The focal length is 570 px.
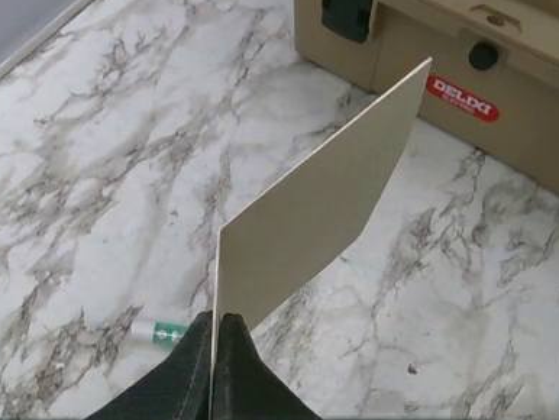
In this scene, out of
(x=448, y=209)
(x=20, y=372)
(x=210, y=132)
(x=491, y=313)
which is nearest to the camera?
(x=20, y=372)

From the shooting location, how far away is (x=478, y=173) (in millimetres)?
615

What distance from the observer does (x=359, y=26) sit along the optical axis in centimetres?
54.7

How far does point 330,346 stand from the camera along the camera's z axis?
51.8 centimetres

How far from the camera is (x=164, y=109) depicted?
0.65 m

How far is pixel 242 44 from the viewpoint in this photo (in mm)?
701

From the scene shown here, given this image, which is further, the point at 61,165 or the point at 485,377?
the point at 61,165

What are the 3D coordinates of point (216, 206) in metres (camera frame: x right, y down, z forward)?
(-0.066, -0.003, 0.589)

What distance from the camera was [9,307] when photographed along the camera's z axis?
0.53 metres

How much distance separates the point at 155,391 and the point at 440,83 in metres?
0.54

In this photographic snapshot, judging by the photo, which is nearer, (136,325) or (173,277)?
(136,325)

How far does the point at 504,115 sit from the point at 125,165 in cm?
38.6

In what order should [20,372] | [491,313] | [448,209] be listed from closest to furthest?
1. [20,372]
2. [491,313]
3. [448,209]

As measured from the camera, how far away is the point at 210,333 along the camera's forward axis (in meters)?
0.12

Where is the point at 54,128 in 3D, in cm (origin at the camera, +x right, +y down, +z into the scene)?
(-25.6, -9.2, 63.7)

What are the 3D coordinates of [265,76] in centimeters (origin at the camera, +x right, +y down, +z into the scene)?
(-1.7, -15.5, 67.6)

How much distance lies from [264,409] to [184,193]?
1.723 feet

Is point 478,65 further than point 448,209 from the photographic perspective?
No

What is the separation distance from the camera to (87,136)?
631 mm

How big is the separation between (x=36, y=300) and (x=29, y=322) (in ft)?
0.07

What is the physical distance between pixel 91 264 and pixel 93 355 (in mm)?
94

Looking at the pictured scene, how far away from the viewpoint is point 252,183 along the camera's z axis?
0.60m

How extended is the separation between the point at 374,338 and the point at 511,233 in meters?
0.18
